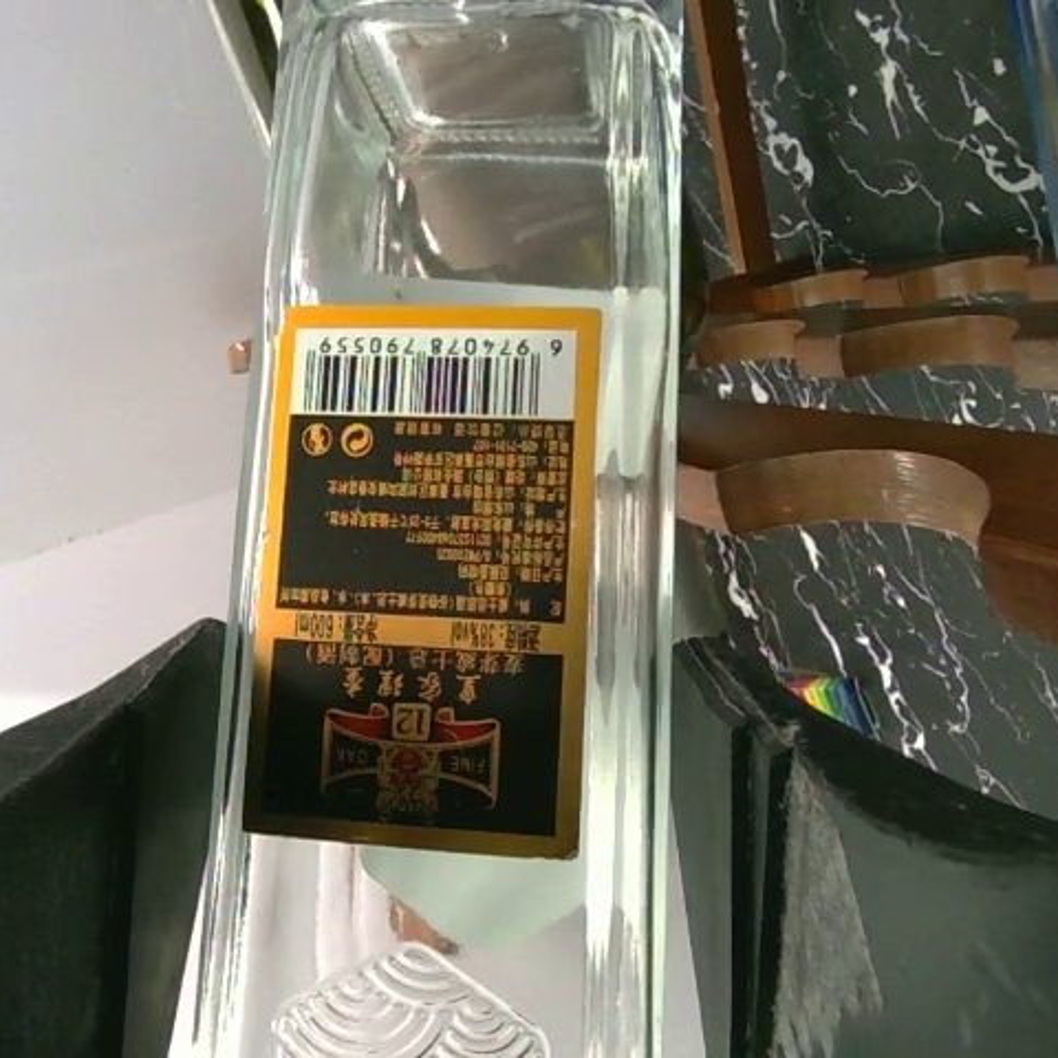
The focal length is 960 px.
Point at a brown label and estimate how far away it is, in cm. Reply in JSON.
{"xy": [428, 545], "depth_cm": 12.4}
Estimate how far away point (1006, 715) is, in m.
0.523
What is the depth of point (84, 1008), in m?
0.085
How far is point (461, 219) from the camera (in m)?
0.141
